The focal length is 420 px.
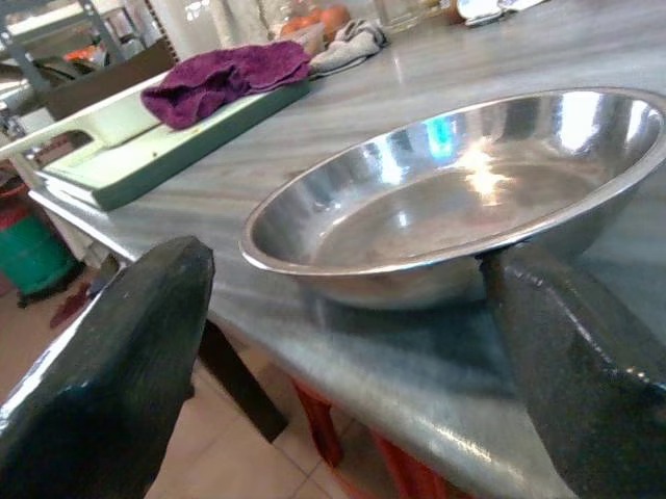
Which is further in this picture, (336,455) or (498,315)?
(336,455)

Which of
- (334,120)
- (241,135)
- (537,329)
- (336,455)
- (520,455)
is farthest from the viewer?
(336,455)

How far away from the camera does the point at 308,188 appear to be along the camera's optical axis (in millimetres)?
211

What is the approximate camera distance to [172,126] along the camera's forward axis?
0.51 metres

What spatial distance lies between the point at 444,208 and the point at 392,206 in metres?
0.03

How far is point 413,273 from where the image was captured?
0.11 m

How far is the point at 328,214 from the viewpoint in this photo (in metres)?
0.21

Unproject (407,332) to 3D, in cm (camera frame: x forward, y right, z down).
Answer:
(14.1, 2.6, 2.9)

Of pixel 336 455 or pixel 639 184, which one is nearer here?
pixel 639 184

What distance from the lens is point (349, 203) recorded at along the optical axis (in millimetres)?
218

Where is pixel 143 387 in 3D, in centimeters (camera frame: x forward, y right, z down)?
(6.3, -2.8, 2.2)

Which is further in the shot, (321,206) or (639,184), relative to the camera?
(321,206)

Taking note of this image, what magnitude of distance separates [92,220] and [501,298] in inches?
17.11

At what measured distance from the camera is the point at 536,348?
0.07 m

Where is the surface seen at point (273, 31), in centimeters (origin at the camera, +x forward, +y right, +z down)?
(106.4, -14.8, -54.3)

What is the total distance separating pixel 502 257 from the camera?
9.1cm

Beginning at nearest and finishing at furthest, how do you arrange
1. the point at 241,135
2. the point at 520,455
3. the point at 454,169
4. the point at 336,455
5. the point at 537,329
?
the point at 537,329 < the point at 520,455 < the point at 454,169 < the point at 241,135 < the point at 336,455

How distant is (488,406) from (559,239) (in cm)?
4.7

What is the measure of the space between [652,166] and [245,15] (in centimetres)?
116.6

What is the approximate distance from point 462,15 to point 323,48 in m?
0.21

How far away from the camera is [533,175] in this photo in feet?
0.59

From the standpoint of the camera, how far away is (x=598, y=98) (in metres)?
0.16
